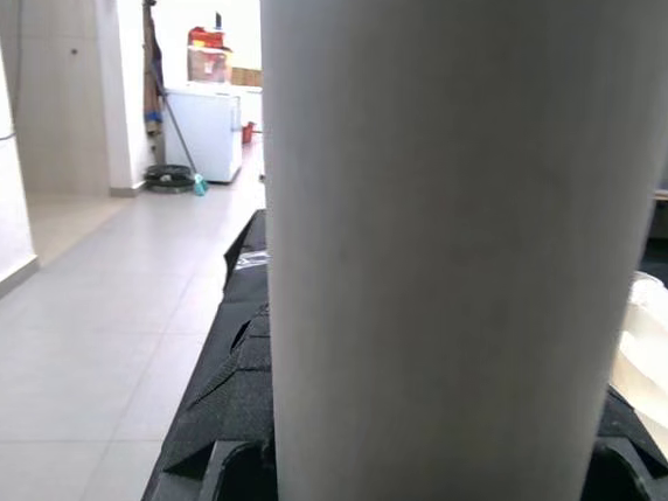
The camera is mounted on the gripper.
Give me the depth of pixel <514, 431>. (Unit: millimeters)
The depth is 54 mm.

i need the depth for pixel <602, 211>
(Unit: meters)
0.046 m.

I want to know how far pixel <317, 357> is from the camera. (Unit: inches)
Estimated at 2.2 in.

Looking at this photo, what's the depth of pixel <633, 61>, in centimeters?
Its depth is about 4.2 cm.

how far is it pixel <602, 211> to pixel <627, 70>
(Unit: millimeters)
Somewhere around 13 mm.

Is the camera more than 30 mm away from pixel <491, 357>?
Yes

